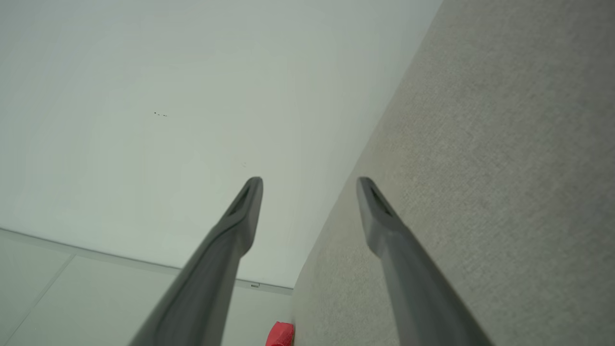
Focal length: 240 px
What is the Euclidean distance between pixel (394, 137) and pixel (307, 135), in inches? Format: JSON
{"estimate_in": 13.7}

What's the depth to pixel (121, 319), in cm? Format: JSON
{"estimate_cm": 76.0}

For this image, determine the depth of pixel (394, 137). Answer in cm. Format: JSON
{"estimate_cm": 34.0}

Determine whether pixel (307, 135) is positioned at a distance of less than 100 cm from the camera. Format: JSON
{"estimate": true}

